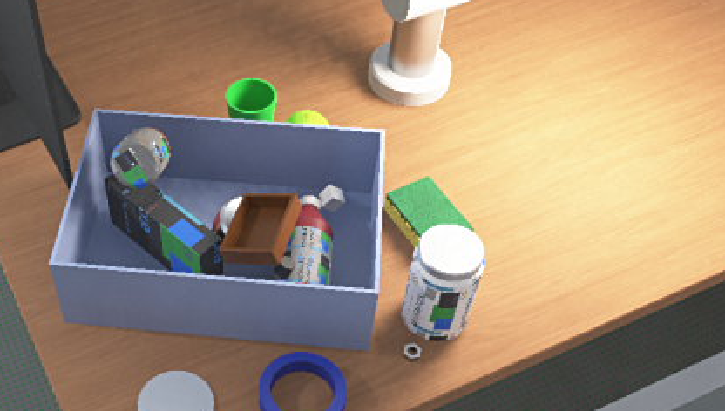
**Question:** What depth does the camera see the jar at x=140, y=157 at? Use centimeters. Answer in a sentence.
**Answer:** The camera is 115.3 centimetres from the jar at x=140, y=157.

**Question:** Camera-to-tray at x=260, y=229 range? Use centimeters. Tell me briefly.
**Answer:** 119.1 centimetres, roughly.

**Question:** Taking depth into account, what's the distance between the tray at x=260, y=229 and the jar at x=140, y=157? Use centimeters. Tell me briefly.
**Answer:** 16.9 centimetres or so.

